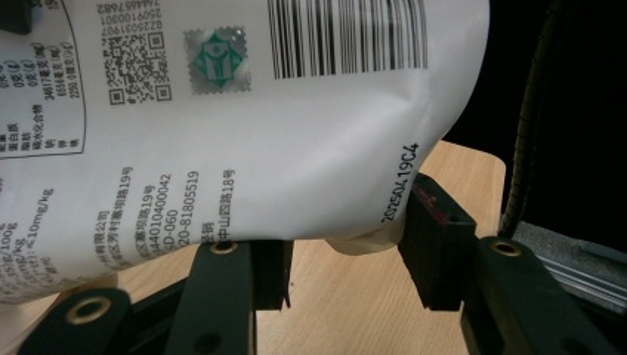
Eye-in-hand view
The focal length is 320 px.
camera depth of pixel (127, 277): 25.2 centimeters
